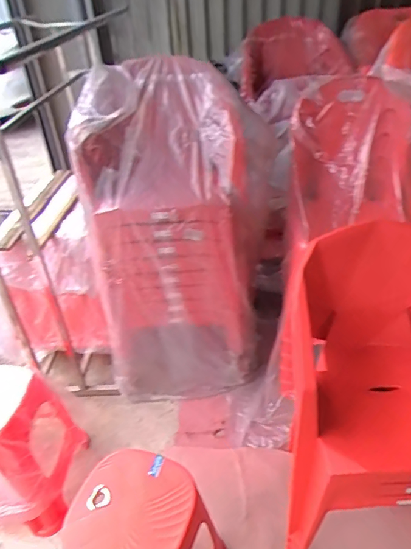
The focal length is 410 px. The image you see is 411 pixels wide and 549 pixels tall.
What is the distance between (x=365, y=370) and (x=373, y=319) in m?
0.15

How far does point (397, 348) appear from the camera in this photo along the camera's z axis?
119.6 cm

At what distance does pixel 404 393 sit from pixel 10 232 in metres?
1.50

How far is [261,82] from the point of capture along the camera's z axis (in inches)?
82.79

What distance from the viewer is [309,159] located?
1.47m

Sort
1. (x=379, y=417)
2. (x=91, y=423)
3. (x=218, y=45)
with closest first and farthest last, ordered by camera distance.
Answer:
(x=379, y=417)
(x=91, y=423)
(x=218, y=45)

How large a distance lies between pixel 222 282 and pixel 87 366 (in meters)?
0.77

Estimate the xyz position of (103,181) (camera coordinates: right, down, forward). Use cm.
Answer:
(-32.9, -30.1, 132.2)

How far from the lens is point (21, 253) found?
147.6 centimetres

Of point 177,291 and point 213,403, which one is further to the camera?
point 213,403

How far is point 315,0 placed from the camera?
2.36 m

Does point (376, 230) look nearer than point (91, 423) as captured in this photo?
Yes

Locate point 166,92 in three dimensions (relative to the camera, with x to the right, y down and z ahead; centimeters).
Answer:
(-13.6, -64.3, 144.7)

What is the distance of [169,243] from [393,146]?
87.0 centimetres

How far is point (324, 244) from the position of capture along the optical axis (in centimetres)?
119.5

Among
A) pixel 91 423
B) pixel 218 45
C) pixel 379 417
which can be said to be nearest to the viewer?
pixel 379 417

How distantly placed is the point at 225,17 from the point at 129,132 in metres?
1.50

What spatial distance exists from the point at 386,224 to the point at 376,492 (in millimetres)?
680

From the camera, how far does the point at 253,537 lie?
1323 mm

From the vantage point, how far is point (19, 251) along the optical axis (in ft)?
4.81

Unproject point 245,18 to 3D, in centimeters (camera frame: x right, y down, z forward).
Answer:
(23.7, -152.3, 244.1)

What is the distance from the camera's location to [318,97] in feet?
4.57

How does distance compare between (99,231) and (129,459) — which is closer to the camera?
(129,459)
